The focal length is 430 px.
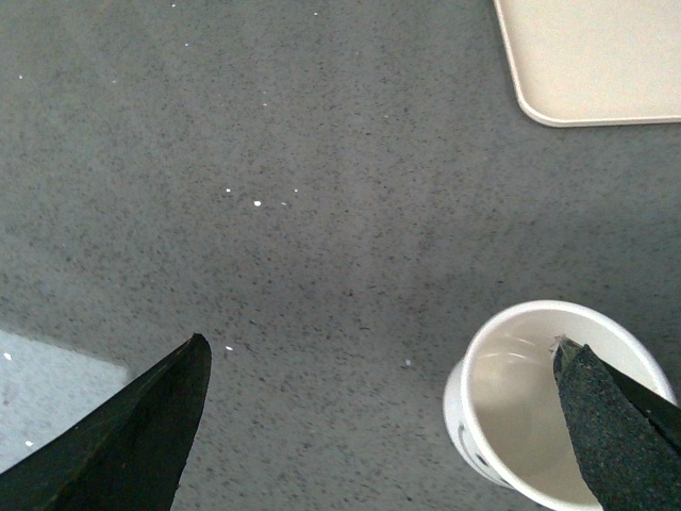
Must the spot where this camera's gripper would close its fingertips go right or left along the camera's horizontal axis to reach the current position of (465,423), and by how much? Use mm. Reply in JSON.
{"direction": "right", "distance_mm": 48}

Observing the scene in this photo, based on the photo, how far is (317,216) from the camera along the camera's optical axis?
33.7 centimetres

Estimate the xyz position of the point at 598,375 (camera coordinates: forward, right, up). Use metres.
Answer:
(0.085, 0.052, -0.023)

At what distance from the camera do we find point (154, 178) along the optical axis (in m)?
0.365

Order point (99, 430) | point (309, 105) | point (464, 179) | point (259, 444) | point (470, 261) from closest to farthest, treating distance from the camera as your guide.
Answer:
point (99, 430) < point (259, 444) < point (470, 261) < point (464, 179) < point (309, 105)

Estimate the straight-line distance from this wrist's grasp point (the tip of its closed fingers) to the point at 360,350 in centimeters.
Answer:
19.2

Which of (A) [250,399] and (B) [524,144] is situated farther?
(B) [524,144]

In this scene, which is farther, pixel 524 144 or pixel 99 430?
pixel 524 144

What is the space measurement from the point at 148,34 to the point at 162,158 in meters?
0.184

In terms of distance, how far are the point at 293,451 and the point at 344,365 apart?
0.205 ft

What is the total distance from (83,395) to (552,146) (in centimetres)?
40.5

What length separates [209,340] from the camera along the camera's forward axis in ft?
0.978

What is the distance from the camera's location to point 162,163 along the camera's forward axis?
372 mm

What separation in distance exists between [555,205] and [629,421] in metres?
0.286

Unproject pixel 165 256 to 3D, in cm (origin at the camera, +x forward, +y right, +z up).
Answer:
(32.9, -13.5, 0.5)

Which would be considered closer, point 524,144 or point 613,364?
point 613,364

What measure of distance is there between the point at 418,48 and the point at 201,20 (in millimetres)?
241

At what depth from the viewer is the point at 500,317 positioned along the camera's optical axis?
0.689 ft

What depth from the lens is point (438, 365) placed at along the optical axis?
28.2cm

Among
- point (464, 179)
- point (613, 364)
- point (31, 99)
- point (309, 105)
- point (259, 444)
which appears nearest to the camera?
point (613, 364)

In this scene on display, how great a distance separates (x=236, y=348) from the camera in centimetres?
29.5

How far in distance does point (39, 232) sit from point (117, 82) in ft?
0.581

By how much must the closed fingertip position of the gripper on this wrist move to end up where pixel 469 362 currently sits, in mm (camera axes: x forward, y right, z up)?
(98, 52, -26)

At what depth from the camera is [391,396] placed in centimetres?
27.7

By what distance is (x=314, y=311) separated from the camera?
303 mm

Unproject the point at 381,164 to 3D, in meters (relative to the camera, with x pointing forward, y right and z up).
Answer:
(0.356, 0.035, 0.082)

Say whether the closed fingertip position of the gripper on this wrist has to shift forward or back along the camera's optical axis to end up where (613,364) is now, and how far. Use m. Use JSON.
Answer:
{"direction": "forward", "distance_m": 0.111}
